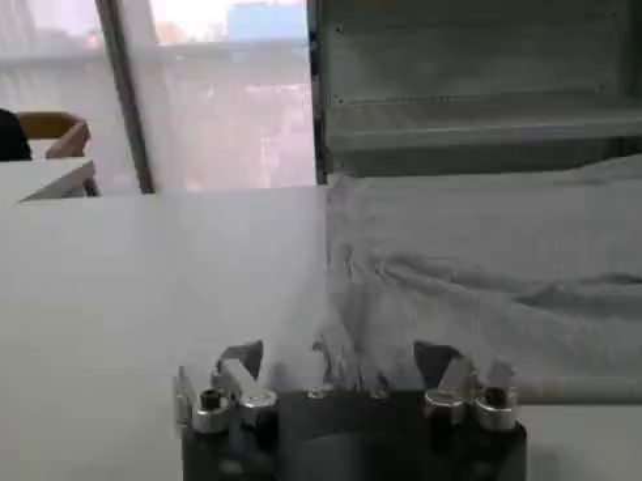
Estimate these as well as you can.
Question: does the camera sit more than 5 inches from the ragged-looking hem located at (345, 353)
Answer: yes

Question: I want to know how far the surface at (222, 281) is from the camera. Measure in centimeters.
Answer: That's 31.0 centimeters.

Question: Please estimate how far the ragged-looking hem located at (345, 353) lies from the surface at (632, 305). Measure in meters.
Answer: Just about 0.176 meters.

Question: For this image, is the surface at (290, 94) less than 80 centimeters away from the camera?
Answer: no

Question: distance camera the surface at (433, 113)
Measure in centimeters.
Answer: Close to 115.9 centimeters.

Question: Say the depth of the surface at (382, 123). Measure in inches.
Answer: About 42.7 inches.

